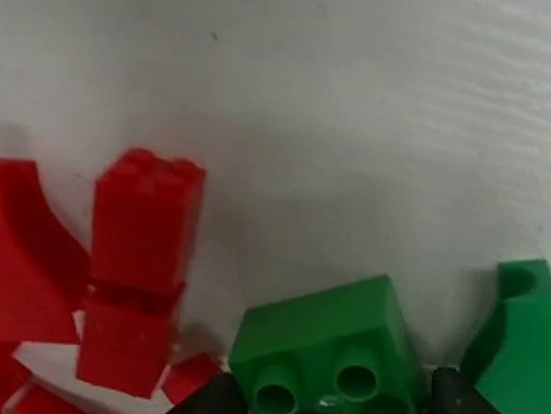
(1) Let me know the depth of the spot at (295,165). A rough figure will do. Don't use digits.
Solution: Six inches
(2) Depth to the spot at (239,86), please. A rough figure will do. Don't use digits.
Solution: Five inches
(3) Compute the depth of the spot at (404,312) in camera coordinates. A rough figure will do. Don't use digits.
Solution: Six inches
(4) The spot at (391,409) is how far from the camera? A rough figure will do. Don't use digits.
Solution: Five inches
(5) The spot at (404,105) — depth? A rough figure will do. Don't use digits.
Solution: Five inches
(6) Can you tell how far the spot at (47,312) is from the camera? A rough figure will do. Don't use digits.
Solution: Six inches
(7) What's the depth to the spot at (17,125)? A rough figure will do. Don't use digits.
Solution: Six inches
